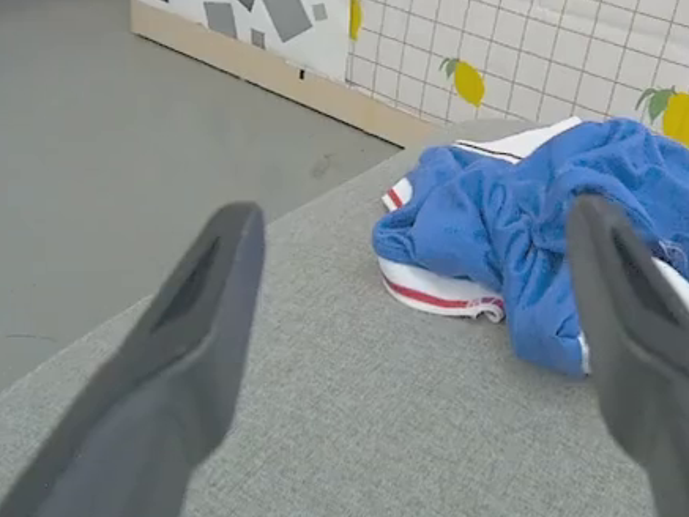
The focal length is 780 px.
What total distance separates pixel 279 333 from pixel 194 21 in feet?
4.121

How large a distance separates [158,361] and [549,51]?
108.2cm

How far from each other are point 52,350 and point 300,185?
1.518 ft

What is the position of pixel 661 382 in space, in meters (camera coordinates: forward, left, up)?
(0.079, -0.032, -0.013)

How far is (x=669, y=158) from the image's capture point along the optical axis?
438 millimetres

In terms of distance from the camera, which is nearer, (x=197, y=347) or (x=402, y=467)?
(x=197, y=347)

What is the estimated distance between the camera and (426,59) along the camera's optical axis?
3.930 feet

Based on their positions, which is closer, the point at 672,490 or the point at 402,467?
the point at 672,490

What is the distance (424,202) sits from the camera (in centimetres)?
38.0

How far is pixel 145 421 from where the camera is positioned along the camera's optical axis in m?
0.078

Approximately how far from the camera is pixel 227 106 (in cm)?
141.8

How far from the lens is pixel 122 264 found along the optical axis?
1.016 meters

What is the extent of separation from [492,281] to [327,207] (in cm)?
14.4

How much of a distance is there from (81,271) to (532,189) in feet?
2.518

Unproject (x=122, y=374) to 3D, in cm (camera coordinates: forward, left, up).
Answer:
(8.2, 2.3, -1.2)

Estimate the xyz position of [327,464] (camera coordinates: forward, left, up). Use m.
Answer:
(0.298, 0.006, -0.076)

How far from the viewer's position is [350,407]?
32.0 cm

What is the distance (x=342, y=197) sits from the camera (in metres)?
0.480

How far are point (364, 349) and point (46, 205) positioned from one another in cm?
88.4

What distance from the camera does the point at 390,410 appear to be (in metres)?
0.320

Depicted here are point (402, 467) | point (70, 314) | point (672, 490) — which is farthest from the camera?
point (70, 314)

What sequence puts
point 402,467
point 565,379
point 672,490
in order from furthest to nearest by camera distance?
point 565,379 → point 402,467 → point 672,490

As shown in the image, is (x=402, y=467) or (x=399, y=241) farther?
(x=399, y=241)
